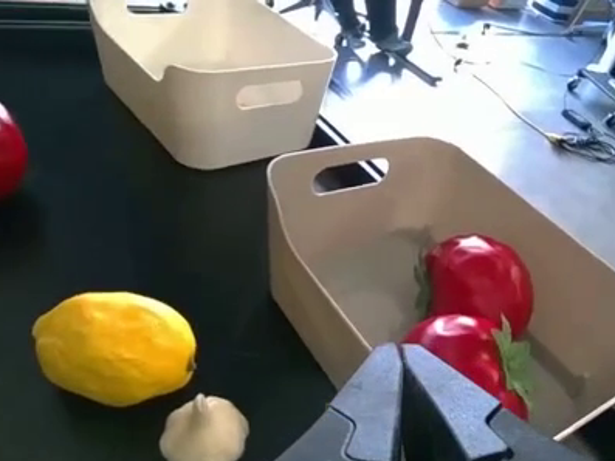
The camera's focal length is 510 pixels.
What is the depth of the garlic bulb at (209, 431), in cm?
21.0
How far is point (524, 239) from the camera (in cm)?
30.1
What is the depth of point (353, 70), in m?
2.90
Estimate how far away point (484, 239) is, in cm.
28.1
